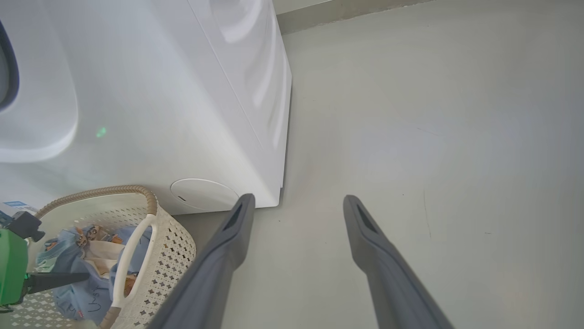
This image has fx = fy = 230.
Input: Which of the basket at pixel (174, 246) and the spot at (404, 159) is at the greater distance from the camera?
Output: spot at (404, 159)
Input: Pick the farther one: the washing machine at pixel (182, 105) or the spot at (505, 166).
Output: spot at (505, 166)
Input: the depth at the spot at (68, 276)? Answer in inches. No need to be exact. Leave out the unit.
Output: 12
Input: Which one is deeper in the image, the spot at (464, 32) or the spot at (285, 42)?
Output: spot at (285, 42)
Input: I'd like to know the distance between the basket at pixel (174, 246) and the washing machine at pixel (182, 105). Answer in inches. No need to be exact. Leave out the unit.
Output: 8
